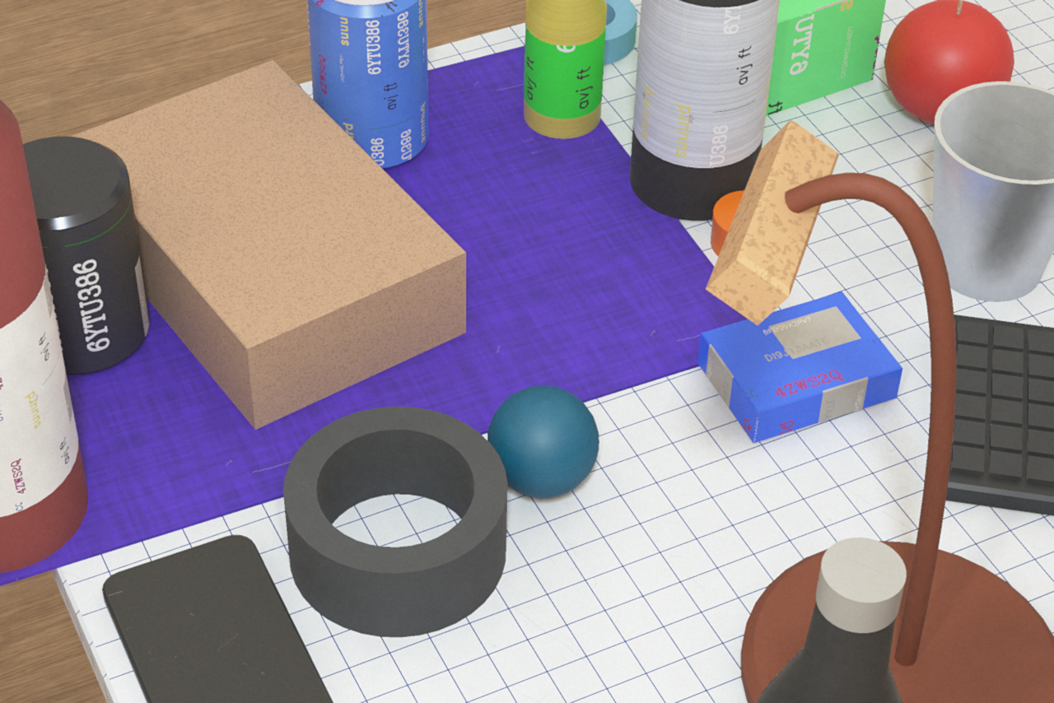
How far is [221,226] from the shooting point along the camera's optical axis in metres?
1.130

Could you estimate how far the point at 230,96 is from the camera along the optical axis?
1.210m

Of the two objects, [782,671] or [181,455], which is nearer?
[782,671]

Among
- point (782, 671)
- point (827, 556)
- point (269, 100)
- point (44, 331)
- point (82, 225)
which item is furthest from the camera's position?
point (269, 100)

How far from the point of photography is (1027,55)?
1.359m

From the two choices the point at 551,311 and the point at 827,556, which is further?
the point at 551,311

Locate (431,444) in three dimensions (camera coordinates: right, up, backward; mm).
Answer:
(-47, -46, -1047)

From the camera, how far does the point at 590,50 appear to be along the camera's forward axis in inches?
49.04

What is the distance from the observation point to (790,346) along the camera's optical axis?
1124 mm

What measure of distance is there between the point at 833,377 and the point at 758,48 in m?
0.189

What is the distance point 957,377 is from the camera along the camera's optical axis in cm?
112.3

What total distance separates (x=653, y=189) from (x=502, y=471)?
10.53 inches

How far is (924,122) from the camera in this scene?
51.46 inches

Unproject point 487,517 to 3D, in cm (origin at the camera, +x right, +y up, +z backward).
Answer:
(-1.9, -7.9, -100.5)

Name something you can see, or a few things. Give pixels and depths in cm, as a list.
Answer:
- cup (987, 208): 113.5 cm

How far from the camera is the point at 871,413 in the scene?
3.695ft

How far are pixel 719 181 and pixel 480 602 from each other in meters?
0.318

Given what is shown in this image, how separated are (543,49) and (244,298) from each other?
265 millimetres
